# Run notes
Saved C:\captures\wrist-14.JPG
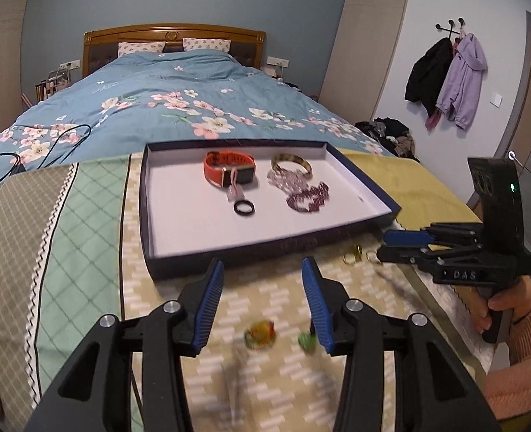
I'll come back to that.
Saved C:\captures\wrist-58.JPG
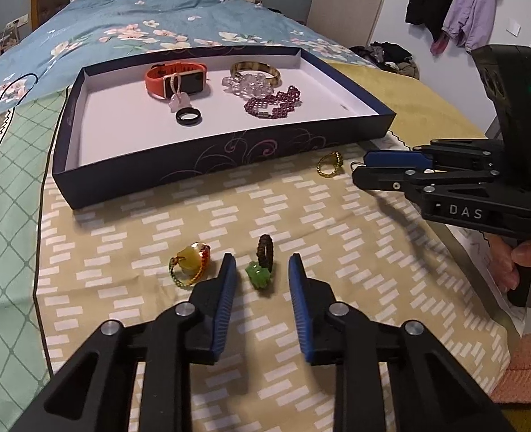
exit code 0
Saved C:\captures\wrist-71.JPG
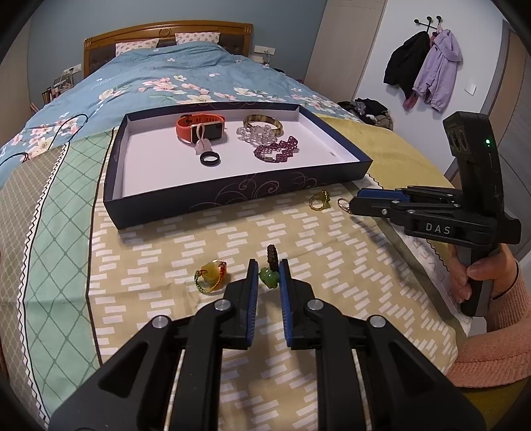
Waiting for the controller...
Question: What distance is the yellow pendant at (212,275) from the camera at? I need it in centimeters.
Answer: 12.4 centimeters.

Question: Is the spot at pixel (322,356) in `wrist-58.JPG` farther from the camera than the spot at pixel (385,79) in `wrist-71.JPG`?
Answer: No.

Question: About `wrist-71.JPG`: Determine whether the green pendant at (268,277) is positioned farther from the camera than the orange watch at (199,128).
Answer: No.

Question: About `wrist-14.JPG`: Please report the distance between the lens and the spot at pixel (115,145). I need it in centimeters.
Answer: 39.0 centimeters.

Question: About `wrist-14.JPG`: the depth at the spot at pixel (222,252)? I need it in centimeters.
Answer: 16.6 centimeters.

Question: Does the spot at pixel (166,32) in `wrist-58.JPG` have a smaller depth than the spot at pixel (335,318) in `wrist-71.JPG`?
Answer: No.

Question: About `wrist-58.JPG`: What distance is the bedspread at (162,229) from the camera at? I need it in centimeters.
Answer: 13.8 centimeters.

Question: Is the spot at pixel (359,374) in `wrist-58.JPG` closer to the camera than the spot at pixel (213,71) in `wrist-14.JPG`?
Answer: Yes.

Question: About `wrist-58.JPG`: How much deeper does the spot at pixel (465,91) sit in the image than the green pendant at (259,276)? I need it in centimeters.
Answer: 92.5 centimeters.

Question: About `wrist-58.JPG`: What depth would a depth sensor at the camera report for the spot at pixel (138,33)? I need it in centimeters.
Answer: 49.7 centimeters.

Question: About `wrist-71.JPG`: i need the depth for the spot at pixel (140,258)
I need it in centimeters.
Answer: 12.7 centimeters.

